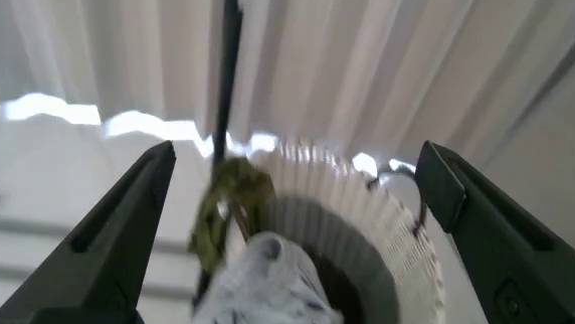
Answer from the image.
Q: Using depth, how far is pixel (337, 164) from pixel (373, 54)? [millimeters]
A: 607 mm
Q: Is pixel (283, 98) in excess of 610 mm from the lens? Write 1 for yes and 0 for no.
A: 1
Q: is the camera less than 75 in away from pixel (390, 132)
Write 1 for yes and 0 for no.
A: 1
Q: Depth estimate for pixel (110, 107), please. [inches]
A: 52.2 in
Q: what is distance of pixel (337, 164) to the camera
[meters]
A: 0.750 m
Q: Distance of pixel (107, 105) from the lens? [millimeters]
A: 1315 mm
